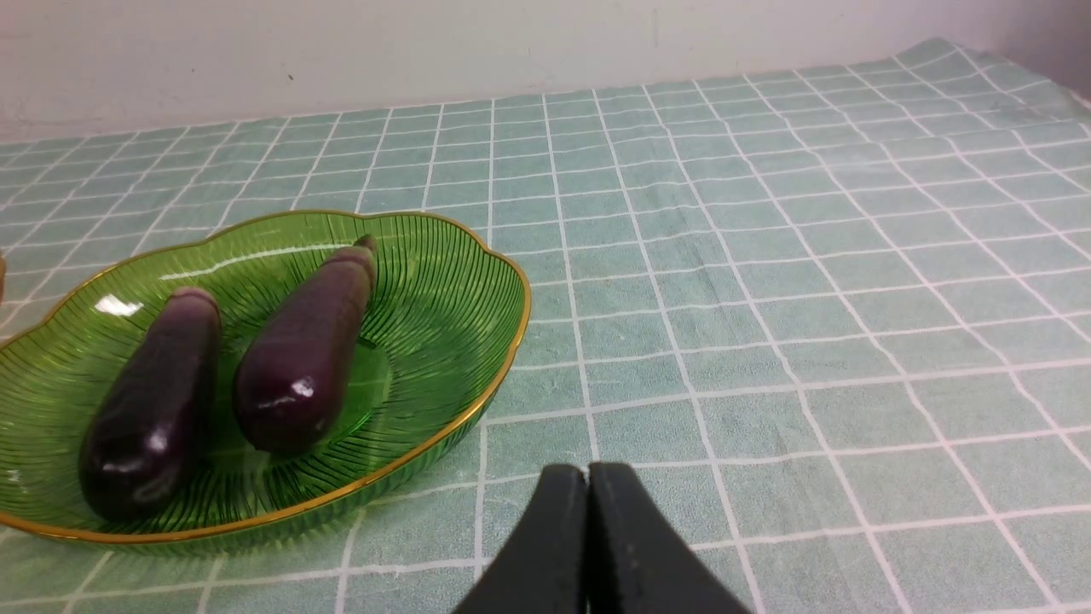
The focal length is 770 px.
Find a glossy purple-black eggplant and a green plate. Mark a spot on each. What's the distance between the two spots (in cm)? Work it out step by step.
Glossy purple-black eggplant: pixel (141, 440), depth ≈ 30.8 cm
Green plate: pixel (448, 309), depth ≈ 42.2 cm
Difference in the image plane ≈ 11.7 cm
Depth difference = 42.2 - 30.8 = 11.4 cm
Straight-line distance = sqrt(difference in the image plane^2 + depth difference^2) = sqrt(11.7^2 + 11.4^2) = 16.3 cm
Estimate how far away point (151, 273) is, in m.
0.427
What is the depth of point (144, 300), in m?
0.419
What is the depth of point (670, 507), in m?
0.304
